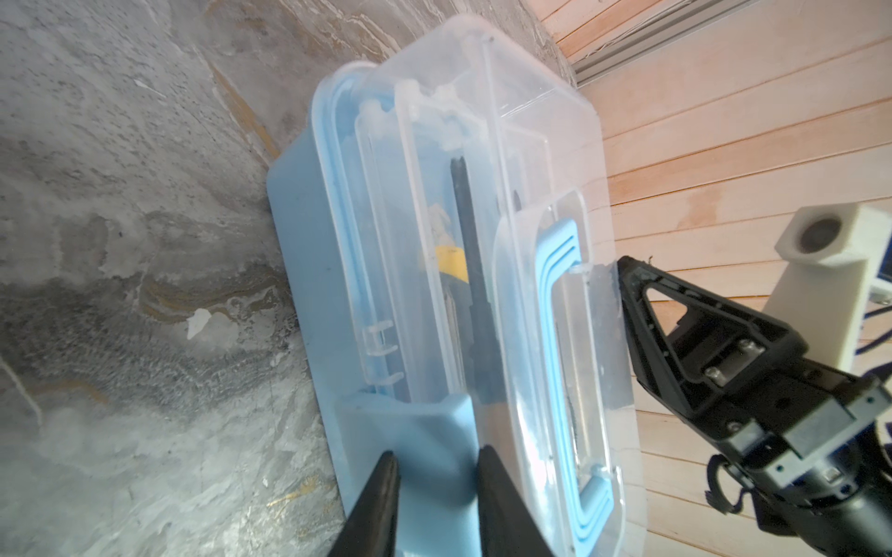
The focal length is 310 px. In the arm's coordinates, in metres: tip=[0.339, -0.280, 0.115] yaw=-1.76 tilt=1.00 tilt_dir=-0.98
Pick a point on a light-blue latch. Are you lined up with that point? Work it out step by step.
Light-blue latch: at (409, 423)
Where the gripper would land if it went straight down: (434, 468)
Gap right in the image ≈ -0.011 m
Gap up in the image ≈ 0.013 m
Image right, in the arm's axes = (cos(yaw), sin(yaw)) = (cos(-1.76), sin(-1.76)) = (-0.188, -0.982)
Image up, in the arm's axes = (-sin(yaw), cos(yaw)) = (0.982, -0.188)
Move = gap right · image right + gap up · image up = -0.011 · (-0.188, -0.982) + 0.013 · (0.982, -0.188) = (0.015, 0.008) m
Goal = tip + move = (0.339, -0.280) + (0.015, 0.008) = (0.354, -0.272) m
Distance to move = √(0.015² + 0.008²) = 0.017 m
Lined up (within 0.02 m)? 0.017 < 0.02, so yes
